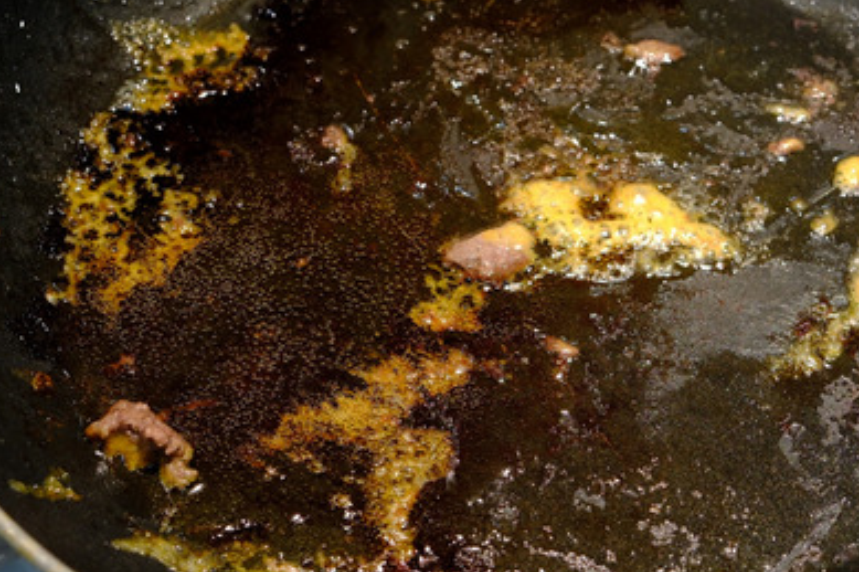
**If I drew a straight line from point (692, 38) to the small meat piece @ (144, 442), how long would it be in centimetres? Number only.**
15.1

**Is it the small meat piece @ (144, 442) or point (692, 38) that's farther from the camera?**
point (692, 38)

**Using depth, how far is point (550, 16) from point (217, 104) in centimetres? Number only.**
7.6

**From the camera's point of view, is point (550, 16) or point (667, 491) farther away?**
point (550, 16)

